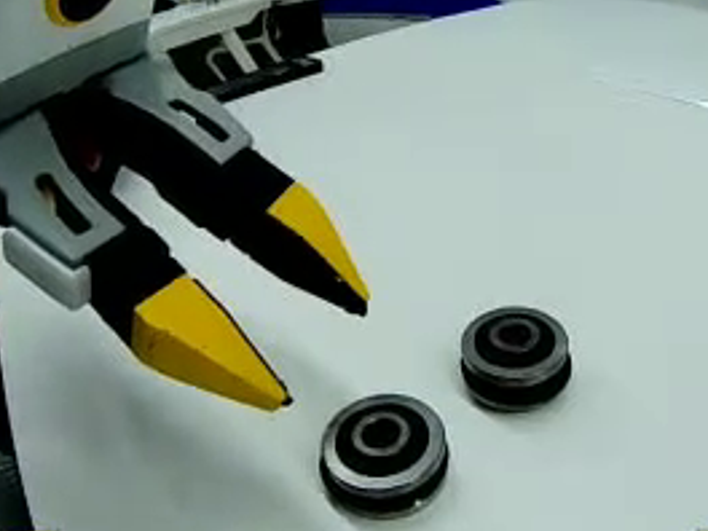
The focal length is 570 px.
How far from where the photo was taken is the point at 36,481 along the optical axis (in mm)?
206

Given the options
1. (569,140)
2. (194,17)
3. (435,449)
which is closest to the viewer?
(435,449)

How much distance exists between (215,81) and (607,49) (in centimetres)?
179.3

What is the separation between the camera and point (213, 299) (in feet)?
0.526

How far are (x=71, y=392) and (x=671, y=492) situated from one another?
264 mm

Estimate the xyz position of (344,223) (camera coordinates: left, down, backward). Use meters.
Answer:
(0.006, -0.025, -0.348)

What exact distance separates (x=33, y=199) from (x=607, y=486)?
0.667 ft

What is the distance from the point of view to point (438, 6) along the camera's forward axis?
2.906 metres

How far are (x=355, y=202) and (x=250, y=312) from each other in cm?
11.9

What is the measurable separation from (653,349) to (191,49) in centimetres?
216.3

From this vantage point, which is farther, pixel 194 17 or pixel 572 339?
pixel 194 17

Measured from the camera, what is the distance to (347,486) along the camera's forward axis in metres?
0.169

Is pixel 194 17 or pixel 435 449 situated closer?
pixel 435 449

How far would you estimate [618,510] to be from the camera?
6.15 inches

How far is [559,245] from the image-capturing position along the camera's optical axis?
0.289m

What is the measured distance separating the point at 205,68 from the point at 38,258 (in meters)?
2.156

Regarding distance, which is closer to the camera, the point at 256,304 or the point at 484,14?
the point at 256,304

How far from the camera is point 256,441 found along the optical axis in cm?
21.2

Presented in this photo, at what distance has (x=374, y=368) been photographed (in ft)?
0.772

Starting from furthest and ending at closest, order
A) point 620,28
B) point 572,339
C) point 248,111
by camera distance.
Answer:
point 620,28 → point 248,111 → point 572,339

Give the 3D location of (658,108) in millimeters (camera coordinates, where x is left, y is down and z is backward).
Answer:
(-268, -141, -440)

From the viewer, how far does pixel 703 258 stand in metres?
0.256

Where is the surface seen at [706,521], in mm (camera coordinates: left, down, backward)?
(-112, 82, -143)
